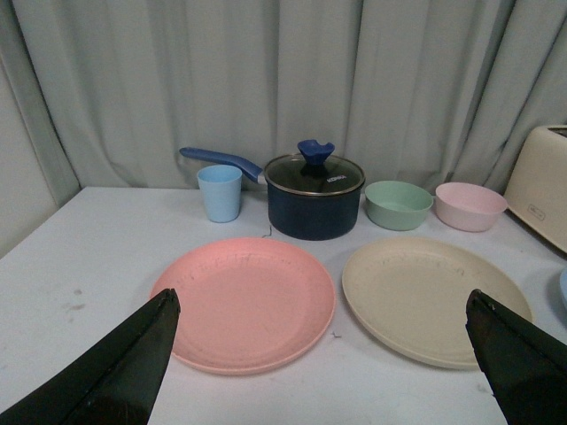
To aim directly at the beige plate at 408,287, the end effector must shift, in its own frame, down.
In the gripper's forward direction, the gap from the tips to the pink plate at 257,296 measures 0.27 m.
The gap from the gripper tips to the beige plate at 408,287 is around 0.42 m.
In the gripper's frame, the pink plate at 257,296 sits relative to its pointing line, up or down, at 0.25 m down.
